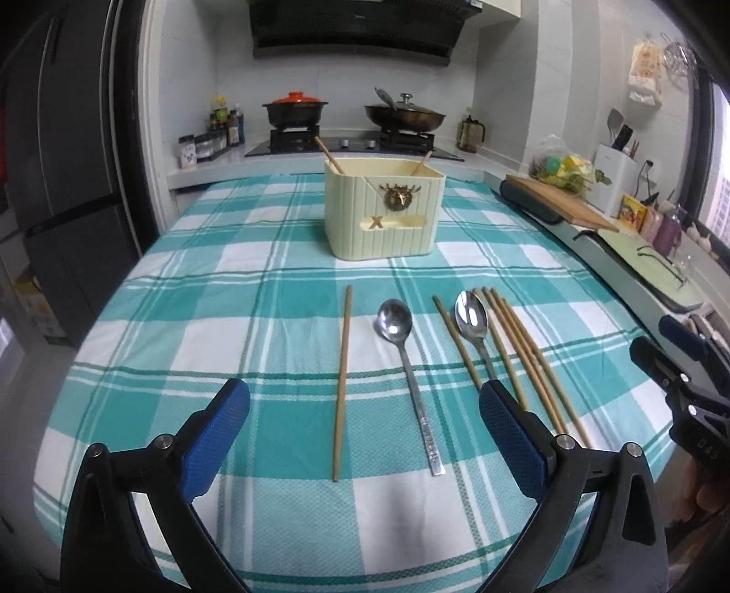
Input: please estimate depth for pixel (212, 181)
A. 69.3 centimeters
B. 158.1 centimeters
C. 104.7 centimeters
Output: A.
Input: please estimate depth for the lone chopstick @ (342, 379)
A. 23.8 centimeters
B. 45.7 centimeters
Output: A.
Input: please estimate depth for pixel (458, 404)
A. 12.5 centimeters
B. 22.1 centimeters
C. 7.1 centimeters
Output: B.
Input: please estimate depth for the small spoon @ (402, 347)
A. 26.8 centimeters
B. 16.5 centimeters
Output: A.
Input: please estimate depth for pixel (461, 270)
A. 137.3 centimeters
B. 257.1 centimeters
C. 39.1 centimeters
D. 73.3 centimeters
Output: C.
